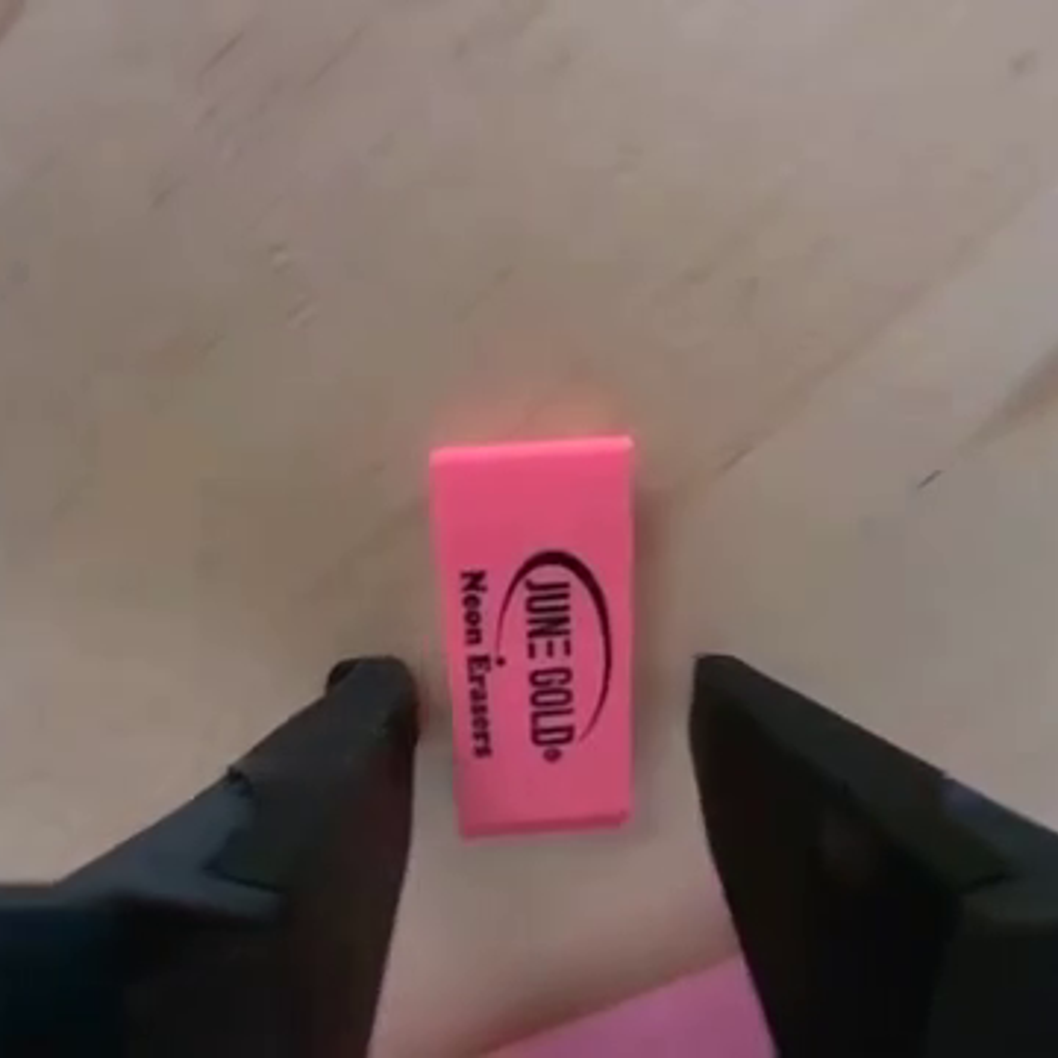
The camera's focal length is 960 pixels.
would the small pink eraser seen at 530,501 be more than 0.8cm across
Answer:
Yep
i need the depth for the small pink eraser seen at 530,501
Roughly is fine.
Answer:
Around 10cm
